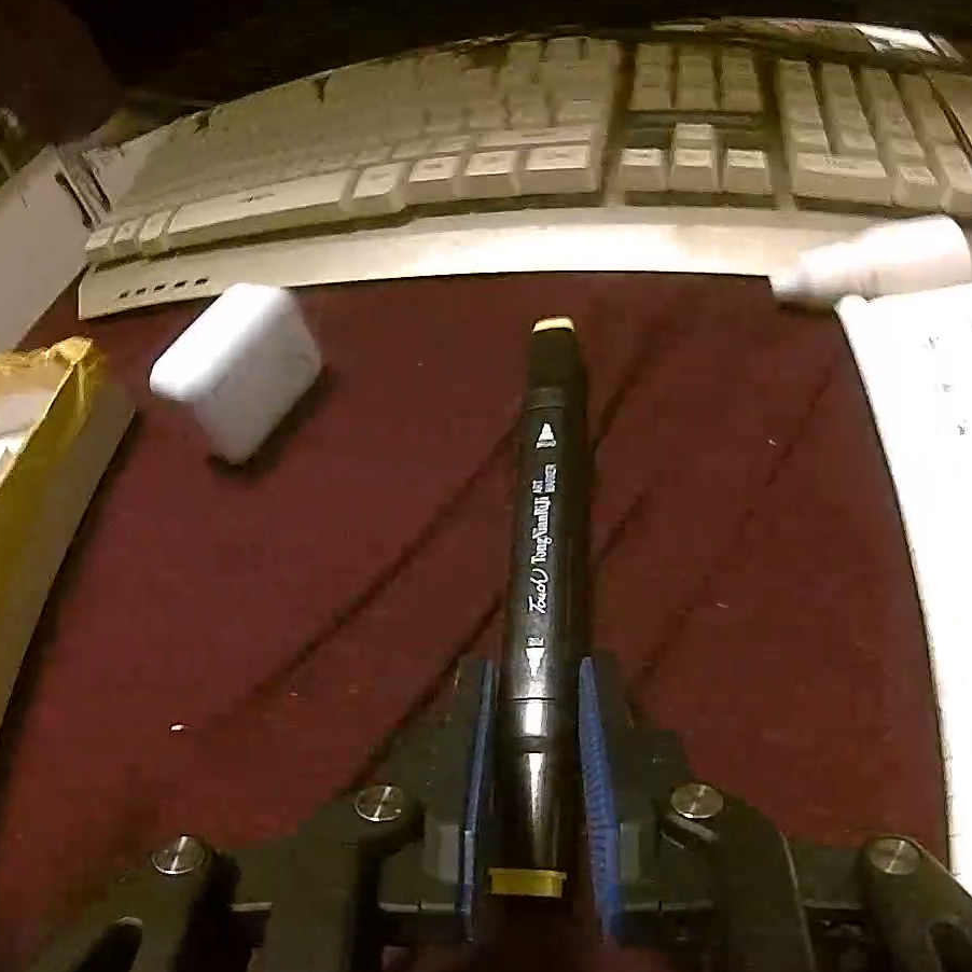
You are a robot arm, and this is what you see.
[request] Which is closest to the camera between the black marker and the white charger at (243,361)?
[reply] the black marker
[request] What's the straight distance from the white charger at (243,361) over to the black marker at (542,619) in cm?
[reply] about 11.6 cm
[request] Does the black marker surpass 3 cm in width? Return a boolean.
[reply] false
